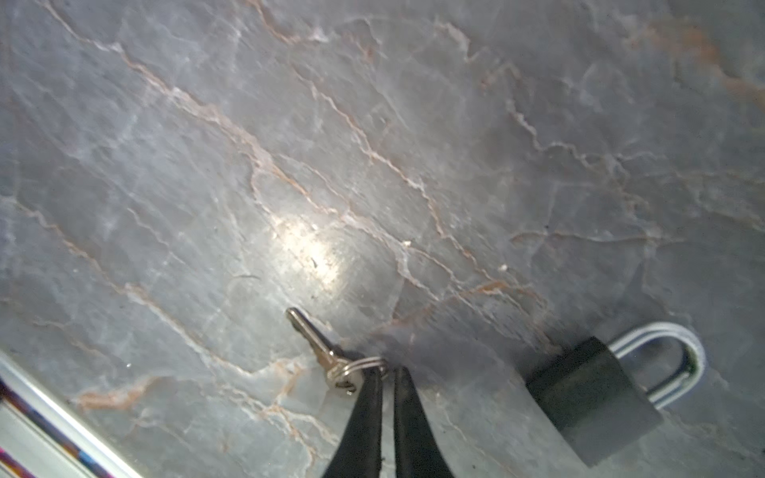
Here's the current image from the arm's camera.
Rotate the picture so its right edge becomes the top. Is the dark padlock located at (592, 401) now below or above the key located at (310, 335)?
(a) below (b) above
b
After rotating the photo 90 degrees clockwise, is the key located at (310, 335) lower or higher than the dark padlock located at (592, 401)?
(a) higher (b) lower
a
